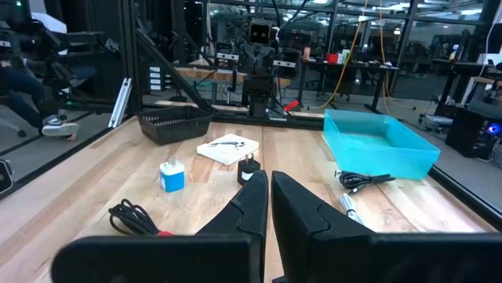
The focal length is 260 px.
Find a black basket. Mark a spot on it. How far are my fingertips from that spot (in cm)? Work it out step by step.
Where the fingertips would meet: pixel (274, 183), depth ≈ 10.9 cm
Black basket: pixel (171, 125), depth ≈ 56.7 cm
Forward = object depth − fingertip depth = 56.7 − 10.9 = 45.8 cm
Right of the fingertips ≈ -18.3 cm
Down from the fingertips ≈ -5.0 cm
Straight-line distance = √(forward² + right² + down²) = √(45.8² + (-18.3)² + (-5.0)²) = 49.6 cm
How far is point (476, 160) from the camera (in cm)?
272.1
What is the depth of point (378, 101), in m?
4.351
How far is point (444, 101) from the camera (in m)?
3.570
